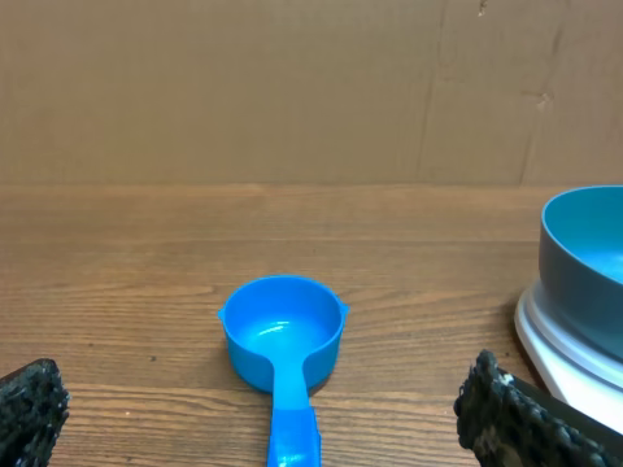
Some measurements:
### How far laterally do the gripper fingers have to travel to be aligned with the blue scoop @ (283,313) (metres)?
0.01 to the right

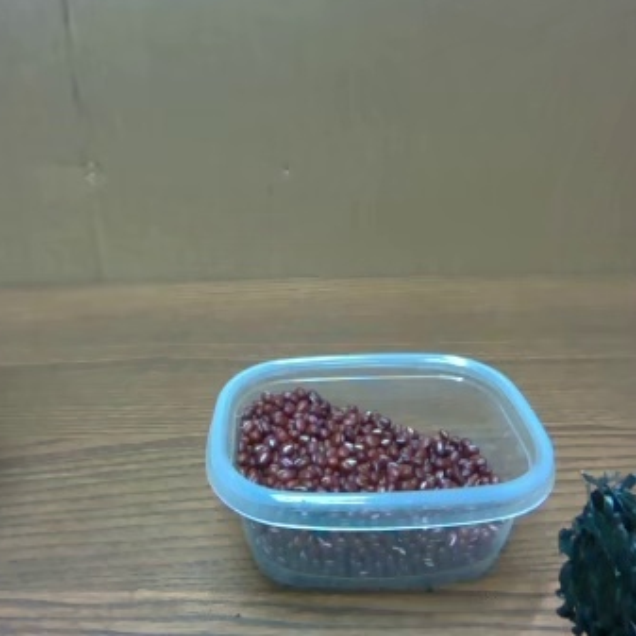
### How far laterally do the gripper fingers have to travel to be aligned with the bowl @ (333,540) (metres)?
0.02 to the right

